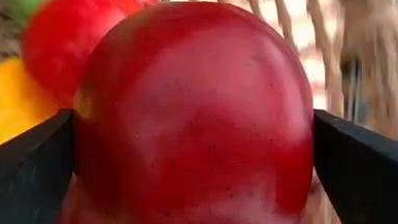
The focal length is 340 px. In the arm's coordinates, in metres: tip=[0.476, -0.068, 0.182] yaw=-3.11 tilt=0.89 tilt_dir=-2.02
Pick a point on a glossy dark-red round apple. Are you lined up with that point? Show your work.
Glossy dark-red round apple: at (194, 125)
Where the gripper would land if lowered vertically: (196, 121)
Gap right in the image ≈ -0.016 m
Gap up in the image ≈ -0.007 m
Image right, in the arm's axes = (cos(yaw), sin(yaw)) = (cos(-3.11), sin(-3.11)) = (-1.000, -0.032)
Image up, in the arm's axes = (-sin(yaw), cos(yaw)) = (0.032, -1.000)
Move = gap right * image right + gap up * image up = -0.016 * (-1.000, -0.032) + (-0.007) * (0.032, -1.000) = (0.016, 0.008) m
Goal = tip + move = (0.476, -0.068) + (0.016, 0.008) = (0.492, -0.060) m
Distance to move = sqrt(0.016^2 + 0.008^2) = 0.018 m
Lined up (within 0.02 m)? 0.018 < 0.02, so yes
